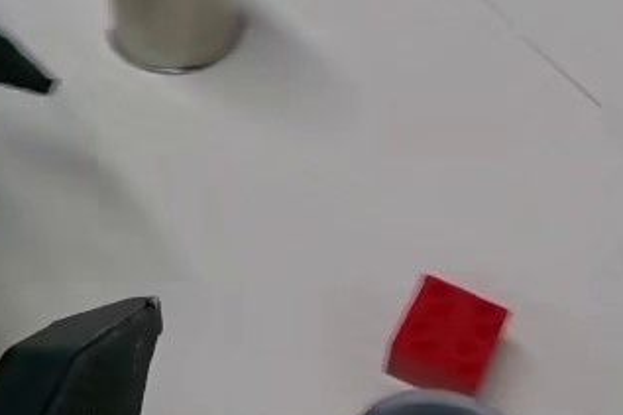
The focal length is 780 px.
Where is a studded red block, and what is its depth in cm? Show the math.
Position in the image: (443, 347)
Edge pixels: (403, 322), (489, 359)
Apparent size = √((489 - 403)² + (359 - 322)²) = 94 px
Physical size ≈ 2.7 cm
Depth = focal length · physical size / apparent size = 780 · 2.7 / 94 = 22.4 cm
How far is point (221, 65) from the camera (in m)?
0.32
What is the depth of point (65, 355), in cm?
7.5
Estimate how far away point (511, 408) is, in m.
0.24
